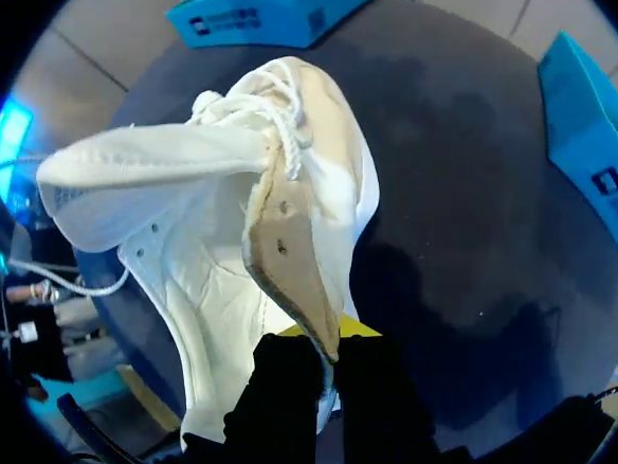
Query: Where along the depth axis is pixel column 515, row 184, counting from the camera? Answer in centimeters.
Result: Maybe 17.8cm.
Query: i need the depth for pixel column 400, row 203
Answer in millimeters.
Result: Looks like 210mm.
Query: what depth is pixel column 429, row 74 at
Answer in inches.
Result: The camera is 8.7in from pixel column 429, row 74.
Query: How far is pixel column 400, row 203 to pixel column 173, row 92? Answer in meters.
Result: approx 0.479m
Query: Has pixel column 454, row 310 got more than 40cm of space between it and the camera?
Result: No
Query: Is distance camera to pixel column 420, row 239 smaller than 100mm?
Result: No
